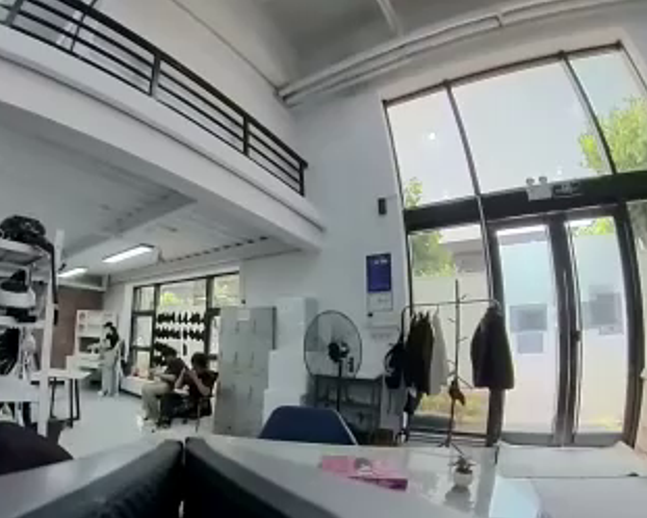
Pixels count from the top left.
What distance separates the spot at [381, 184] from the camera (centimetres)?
about 438.4 cm
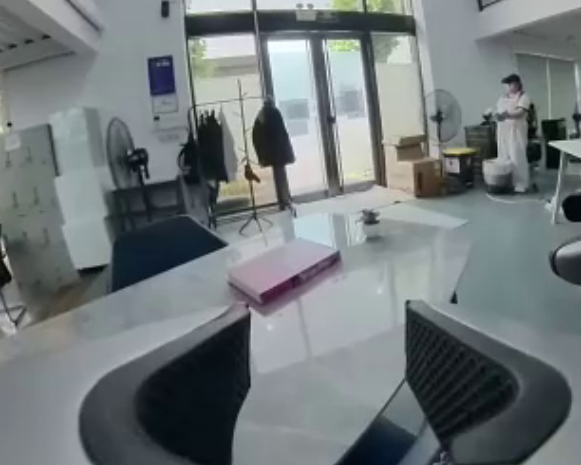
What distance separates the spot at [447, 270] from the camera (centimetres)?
about 61.0 cm
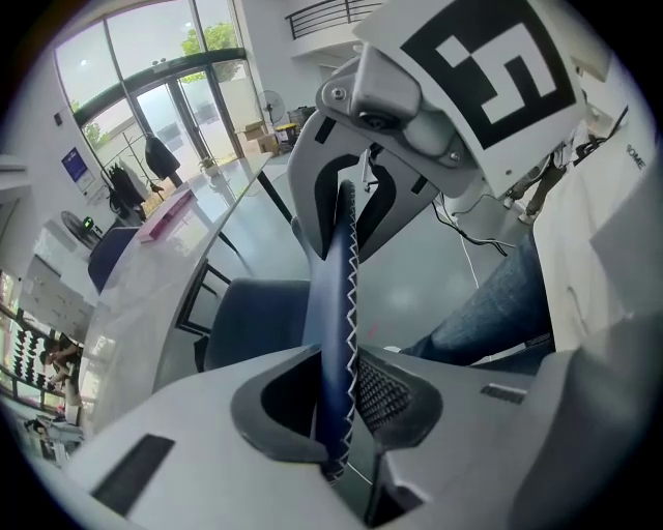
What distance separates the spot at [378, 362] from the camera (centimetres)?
about 7.2 cm
